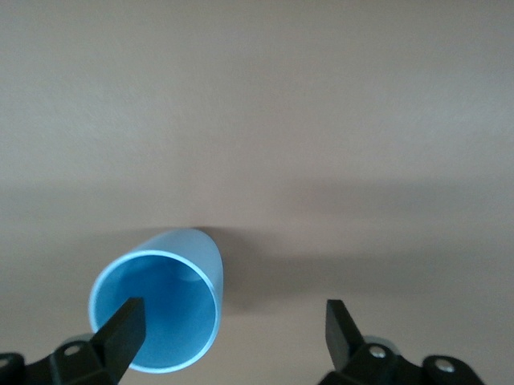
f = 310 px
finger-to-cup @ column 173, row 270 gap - 5.4 inches.
